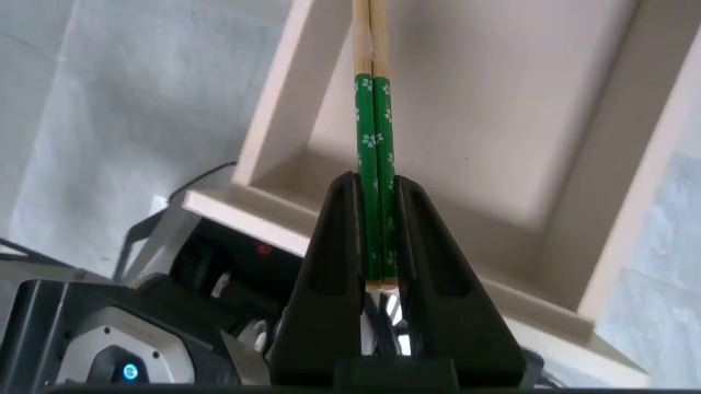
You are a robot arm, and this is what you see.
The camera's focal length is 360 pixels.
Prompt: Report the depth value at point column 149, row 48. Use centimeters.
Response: 94.8 centimeters

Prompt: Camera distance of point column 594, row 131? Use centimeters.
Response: 39.8 centimeters

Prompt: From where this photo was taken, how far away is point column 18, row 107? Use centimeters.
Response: 94.1 centimeters

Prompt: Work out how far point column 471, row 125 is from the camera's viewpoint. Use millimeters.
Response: 461 millimeters

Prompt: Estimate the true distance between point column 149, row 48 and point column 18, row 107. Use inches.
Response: 15.0 inches

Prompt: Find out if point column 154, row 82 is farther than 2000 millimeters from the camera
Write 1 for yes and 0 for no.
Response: 0

